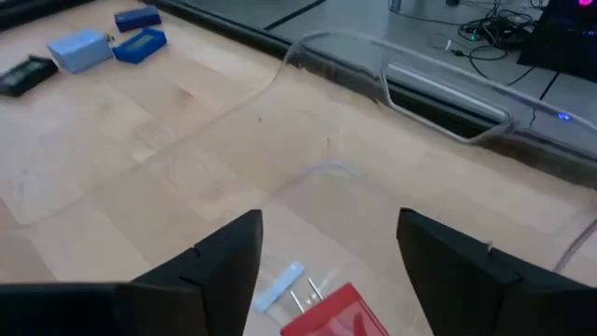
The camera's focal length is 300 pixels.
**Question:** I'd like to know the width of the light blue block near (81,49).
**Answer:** 5.8 centimeters

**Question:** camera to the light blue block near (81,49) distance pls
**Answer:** 35.5 centimeters

